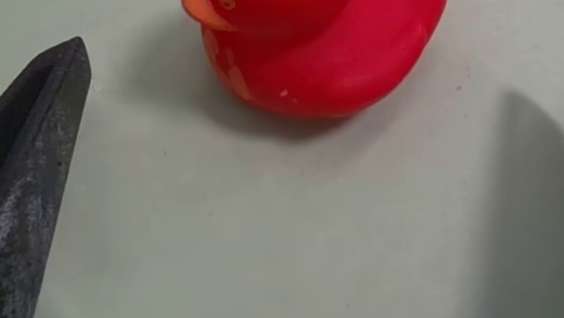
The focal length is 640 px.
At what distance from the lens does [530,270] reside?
12.2 cm

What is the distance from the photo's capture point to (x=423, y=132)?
13.3 cm

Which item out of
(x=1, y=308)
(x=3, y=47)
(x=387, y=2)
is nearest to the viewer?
(x=1, y=308)

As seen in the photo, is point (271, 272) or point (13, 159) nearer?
point (13, 159)

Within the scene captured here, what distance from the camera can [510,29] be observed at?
0.143 m

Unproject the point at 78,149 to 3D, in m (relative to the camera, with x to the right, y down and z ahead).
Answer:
(-0.042, -0.002, 0.131)

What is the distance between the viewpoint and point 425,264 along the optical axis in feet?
0.402

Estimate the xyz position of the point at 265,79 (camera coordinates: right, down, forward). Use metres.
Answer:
(-0.003, -0.015, 0.118)

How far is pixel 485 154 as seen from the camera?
13.1cm

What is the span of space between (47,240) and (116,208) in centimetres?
2.8

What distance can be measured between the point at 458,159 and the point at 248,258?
46 millimetres

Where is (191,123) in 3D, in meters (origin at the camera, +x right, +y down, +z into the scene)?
(-0.019, -0.008, 0.134)

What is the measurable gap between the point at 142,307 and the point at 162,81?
47 mm

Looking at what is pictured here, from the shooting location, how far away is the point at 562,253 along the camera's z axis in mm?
123

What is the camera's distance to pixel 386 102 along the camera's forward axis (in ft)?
0.446

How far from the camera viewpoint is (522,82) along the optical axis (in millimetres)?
138

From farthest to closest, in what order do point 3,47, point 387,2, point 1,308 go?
point 3,47 → point 387,2 → point 1,308

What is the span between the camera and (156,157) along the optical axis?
0.429 ft

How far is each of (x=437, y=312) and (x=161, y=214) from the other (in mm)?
54

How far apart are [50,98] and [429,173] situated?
2.88 inches

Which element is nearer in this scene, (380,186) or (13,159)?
(13,159)

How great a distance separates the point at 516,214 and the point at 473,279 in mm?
16

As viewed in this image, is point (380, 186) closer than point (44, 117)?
No
